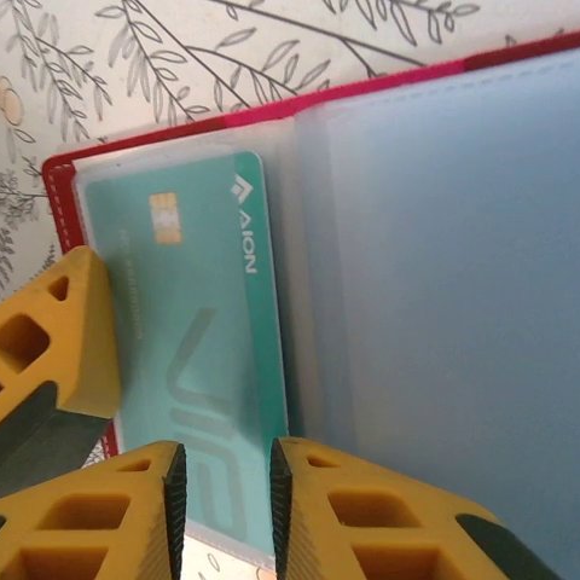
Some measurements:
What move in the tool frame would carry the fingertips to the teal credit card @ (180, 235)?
It's 0.010 meters left, 0.037 meters up and 0.029 meters forward in the gripper's frame.
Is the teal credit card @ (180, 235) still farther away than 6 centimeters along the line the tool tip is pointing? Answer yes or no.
no
